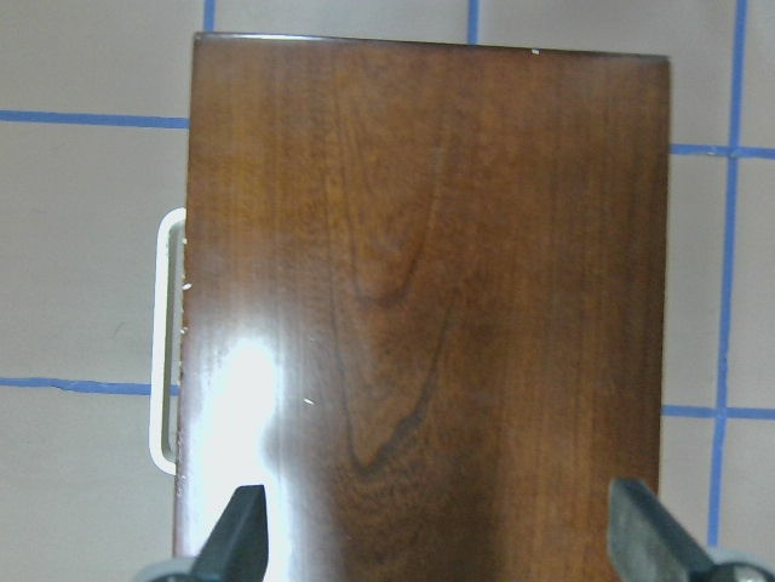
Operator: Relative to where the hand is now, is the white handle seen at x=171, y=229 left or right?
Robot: left
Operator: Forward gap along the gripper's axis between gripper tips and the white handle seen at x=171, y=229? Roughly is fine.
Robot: approx. 23 centimeters
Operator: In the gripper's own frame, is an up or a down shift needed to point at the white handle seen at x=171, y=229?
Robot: up
